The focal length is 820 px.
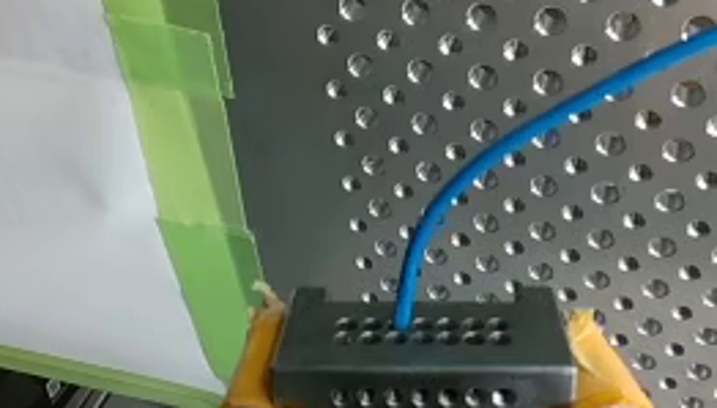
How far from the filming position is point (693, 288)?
28.1 centimetres

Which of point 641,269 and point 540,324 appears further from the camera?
point 641,269

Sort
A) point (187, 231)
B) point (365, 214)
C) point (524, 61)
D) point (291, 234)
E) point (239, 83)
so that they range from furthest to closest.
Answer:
point (187, 231), point (291, 234), point (365, 214), point (239, 83), point (524, 61)

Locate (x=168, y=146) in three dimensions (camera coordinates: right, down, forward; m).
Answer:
(-0.073, -0.022, 0.325)

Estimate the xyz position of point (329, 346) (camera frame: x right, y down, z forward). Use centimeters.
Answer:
(-0.4, 1.8, 10.7)

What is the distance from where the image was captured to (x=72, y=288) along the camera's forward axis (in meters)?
0.41

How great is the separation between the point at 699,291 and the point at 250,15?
179 millimetres

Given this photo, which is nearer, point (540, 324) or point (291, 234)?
point (540, 324)

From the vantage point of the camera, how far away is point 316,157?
302mm

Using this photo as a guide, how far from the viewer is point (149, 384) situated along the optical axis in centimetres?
45.9

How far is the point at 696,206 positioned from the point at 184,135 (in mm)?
185

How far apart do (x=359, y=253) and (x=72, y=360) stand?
0.733 ft

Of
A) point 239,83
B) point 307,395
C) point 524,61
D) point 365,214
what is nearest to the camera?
point 307,395

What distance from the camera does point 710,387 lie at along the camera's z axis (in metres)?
0.31

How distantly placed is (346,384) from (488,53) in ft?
0.55

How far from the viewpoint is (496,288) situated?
0.32 meters

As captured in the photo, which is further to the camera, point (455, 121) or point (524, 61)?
point (455, 121)

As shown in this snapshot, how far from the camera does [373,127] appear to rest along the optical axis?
0.28m

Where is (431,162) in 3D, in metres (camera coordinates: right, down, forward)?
(0.025, -0.014, 0.284)

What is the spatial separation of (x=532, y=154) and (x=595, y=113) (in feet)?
0.09

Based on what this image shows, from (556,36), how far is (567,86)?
17 millimetres

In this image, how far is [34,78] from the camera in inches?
12.82

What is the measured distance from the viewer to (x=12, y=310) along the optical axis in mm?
452
